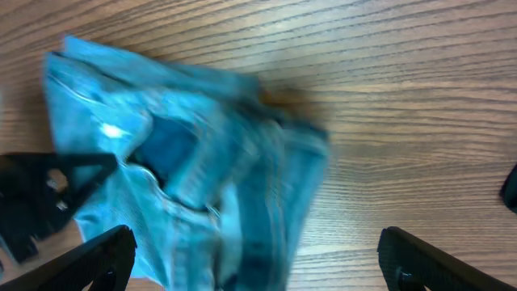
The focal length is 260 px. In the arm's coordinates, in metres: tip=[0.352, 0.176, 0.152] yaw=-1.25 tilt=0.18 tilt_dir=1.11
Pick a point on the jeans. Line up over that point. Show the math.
Jeans: pixel (208, 189)
Where the gripper would land: (277, 137)
Offset right in the picture ≈ -0.061 m
Offset up in the picture ≈ -0.049 m
Picture right, in the arm's axes = (cos(yaw), sin(yaw)) = (cos(-1.25), sin(-1.25)) = (0.315, -0.949)
Picture up, in the arm's axes = (-sin(yaw), cos(yaw)) = (0.949, 0.315)
Move = offset right × picture right + offset up × picture up = -0.061 × (0.315, -0.949) + (-0.049) × (0.949, 0.315) = (-0.066, 0.042) m
Target = tip + move = (0.352, 0.176) + (-0.066, 0.042) = (0.286, 0.218) m
Length of the move = √((-0.066)² + 0.042²) = 0.078 m
Lined up before moving (within 0.02 m)? 0.078 ≥ 0.02, so no
